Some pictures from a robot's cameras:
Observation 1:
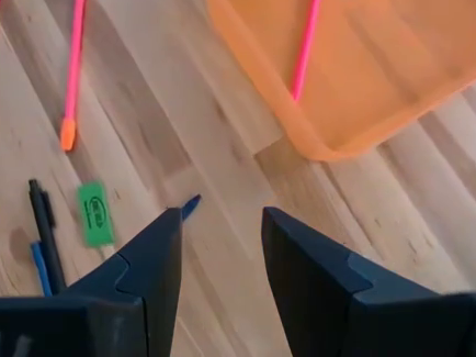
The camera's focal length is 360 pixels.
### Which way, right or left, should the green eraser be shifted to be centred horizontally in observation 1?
Right.

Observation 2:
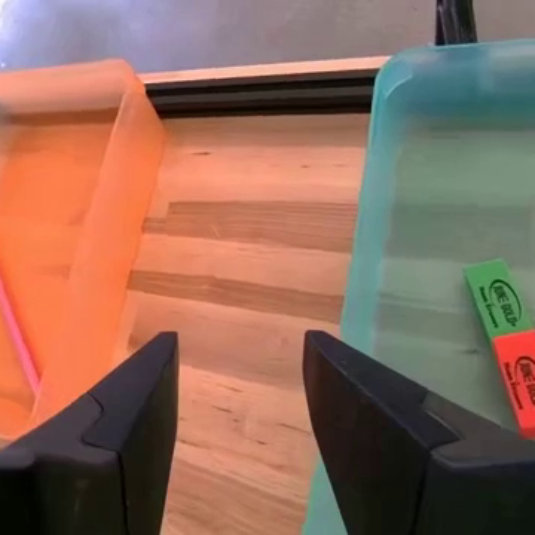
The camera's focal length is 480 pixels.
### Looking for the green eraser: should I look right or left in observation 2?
Right.

